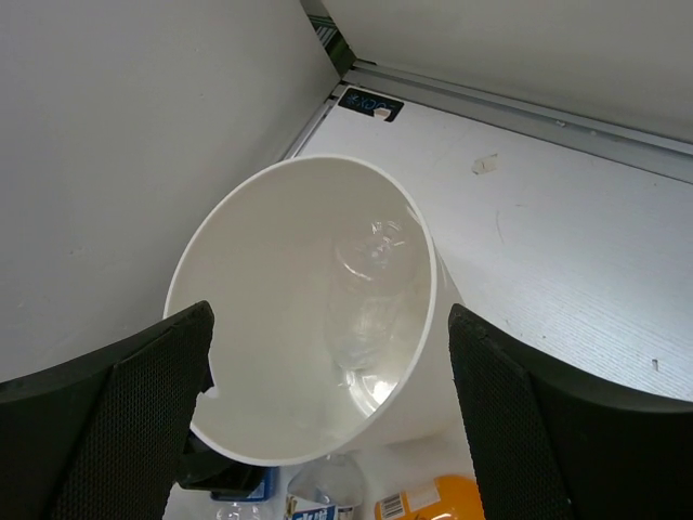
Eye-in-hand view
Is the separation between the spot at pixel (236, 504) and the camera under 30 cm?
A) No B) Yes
A

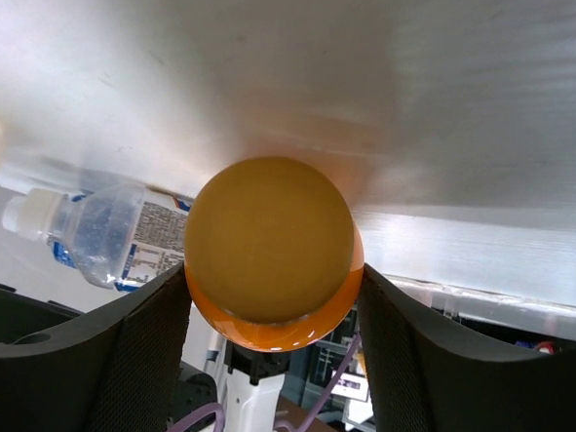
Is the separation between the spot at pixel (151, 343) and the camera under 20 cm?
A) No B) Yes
B

